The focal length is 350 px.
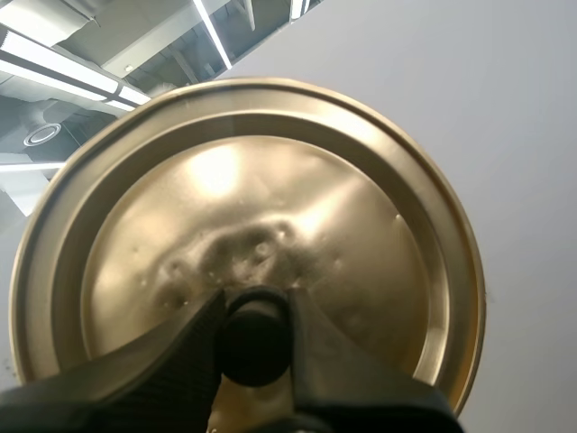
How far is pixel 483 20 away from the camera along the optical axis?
0.362 metres

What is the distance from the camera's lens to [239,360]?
11.4cm

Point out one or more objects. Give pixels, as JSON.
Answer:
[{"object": "golden lid", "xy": [270, 198]}]

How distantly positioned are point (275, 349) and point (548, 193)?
0.384 meters

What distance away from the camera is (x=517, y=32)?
35.7 centimetres

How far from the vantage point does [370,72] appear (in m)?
0.385

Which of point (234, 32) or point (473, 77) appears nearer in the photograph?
point (473, 77)

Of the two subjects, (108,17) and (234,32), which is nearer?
(108,17)

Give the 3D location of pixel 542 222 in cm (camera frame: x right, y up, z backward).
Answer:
(26.8, -0.7, -37.6)

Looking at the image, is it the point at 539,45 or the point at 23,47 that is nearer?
the point at 539,45

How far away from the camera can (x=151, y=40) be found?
7.857ft

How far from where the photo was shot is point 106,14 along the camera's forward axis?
2.235 meters

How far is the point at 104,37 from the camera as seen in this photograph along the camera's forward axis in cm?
229.5

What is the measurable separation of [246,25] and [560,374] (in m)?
2.888

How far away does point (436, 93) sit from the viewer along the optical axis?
1.221ft

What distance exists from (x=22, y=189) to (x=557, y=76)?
2.636 metres

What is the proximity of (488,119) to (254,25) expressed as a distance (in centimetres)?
274.6

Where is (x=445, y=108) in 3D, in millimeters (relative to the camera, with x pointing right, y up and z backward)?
(160, 114, -370)
